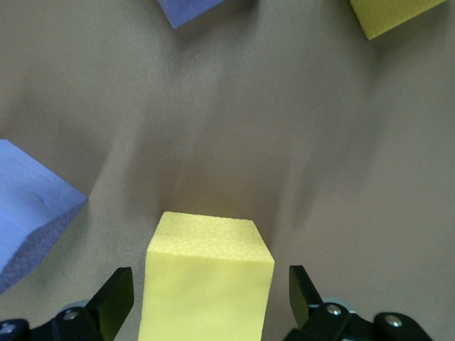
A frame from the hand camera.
### If x increases rightward in the image, is the image x of the blue block at [40, 204] minus the image x of the purple block at [179, 11] negative or positive?
negative

### If the picture were mirrored vertically, on which side of the yellow block at [209, 264] would the blue block at [40, 204] show up, right or left?
left

